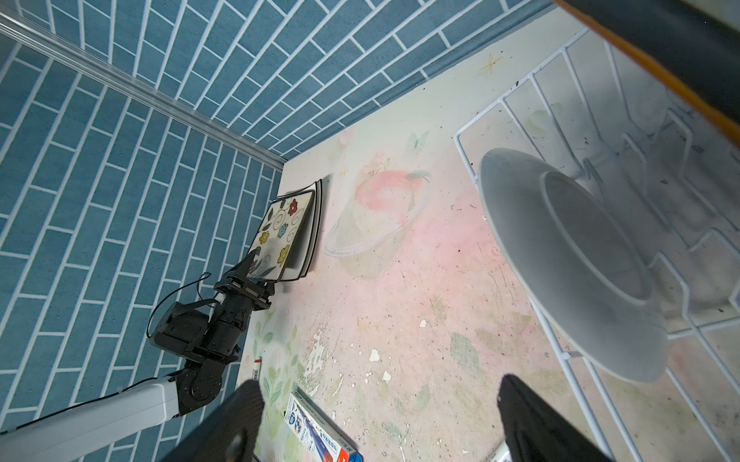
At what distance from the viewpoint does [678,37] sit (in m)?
0.09

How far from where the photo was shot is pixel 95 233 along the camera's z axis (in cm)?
56.7

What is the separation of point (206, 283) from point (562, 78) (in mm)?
847

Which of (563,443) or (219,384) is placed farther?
(219,384)

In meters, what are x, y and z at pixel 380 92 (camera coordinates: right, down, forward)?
(0.009, -0.299, 0.557)

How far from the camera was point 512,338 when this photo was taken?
0.29m

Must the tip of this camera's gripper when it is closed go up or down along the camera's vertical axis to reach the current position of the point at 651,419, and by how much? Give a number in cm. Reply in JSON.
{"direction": "down", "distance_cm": 8.2}

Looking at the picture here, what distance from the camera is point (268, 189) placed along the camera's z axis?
2.833ft

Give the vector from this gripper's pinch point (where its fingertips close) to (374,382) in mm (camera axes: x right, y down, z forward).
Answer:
(-3, 150, 302)

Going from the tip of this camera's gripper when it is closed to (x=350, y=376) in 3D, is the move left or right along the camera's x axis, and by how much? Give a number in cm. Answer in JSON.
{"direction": "left", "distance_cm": 4.2}

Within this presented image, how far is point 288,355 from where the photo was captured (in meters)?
0.57

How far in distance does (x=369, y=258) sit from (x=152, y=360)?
0.59m

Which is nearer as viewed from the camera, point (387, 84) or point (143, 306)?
point (387, 84)

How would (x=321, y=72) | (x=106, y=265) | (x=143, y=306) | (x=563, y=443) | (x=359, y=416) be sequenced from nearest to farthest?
(x=563, y=443)
(x=359, y=416)
(x=321, y=72)
(x=106, y=265)
(x=143, y=306)

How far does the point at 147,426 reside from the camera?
370 millimetres

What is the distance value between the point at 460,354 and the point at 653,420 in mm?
163

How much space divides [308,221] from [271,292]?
0.535 ft

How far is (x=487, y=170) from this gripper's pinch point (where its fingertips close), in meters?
0.15

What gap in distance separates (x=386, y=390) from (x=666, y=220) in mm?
353

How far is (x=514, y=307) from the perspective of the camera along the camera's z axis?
0.29 metres

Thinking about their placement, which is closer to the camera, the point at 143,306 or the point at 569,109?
the point at 569,109

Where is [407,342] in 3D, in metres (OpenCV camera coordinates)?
(0.044, 0.135, 0.375)

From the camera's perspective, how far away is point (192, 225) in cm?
70.0

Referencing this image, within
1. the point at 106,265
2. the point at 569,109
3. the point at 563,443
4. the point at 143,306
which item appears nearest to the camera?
the point at 563,443

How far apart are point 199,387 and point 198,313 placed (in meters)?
0.11

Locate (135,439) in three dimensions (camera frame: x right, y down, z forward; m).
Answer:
(-0.543, 0.416, 0.585)

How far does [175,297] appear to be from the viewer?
0.66 metres
